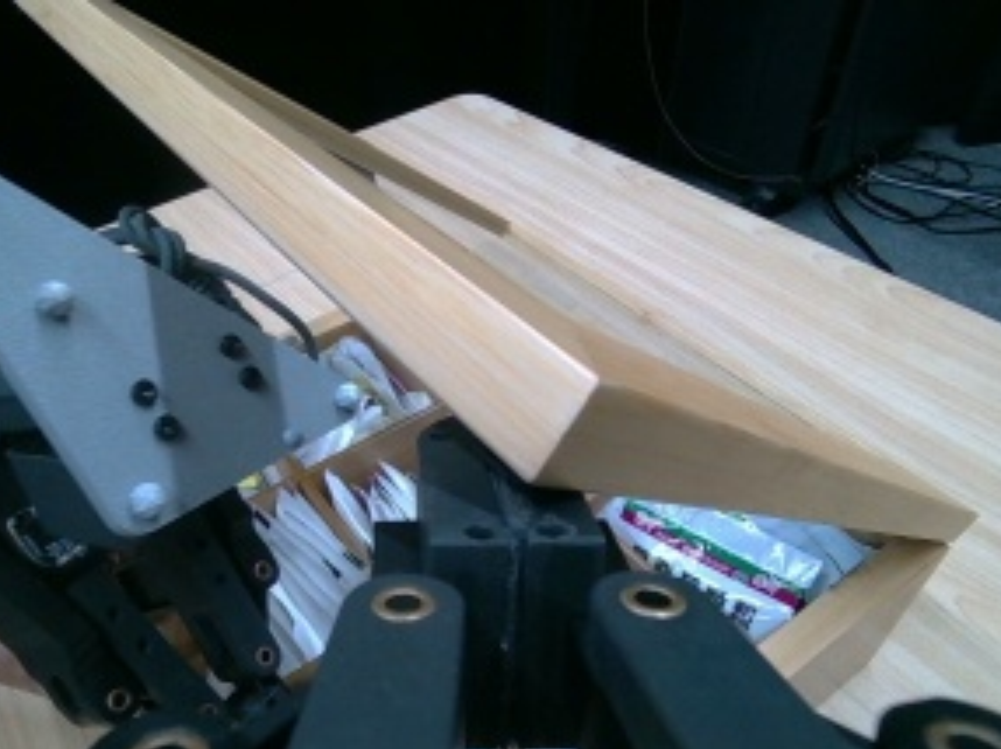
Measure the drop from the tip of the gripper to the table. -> The tool tip's height over the table is 19.3 cm.
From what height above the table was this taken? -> The lens's height over the table is 27.7 cm.
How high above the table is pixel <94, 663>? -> Relative to the table, the height of pixel <94, 663> is 12.5 cm.
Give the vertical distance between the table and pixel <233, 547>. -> Relative to the table, the height of pixel <233, 547> is 11.7 cm.
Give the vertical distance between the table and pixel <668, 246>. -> Measured up from the table, pixel <668, 246> is at 0.0 cm.
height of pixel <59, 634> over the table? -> Measured up from the table, pixel <59, 634> is at 13.4 cm.
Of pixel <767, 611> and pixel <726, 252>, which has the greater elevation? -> The one that's higher is pixel <767, 611>.
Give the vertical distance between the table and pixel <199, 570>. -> Measured up from the table, pixel <199, 570> is at 12.3 cm.
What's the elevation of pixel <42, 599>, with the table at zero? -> Measured up from the table, pixel <42, 599> is at 14.1 cm.
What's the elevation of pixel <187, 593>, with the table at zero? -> Measured up from the table, pixel <187, 593> is at 12.1 cm.
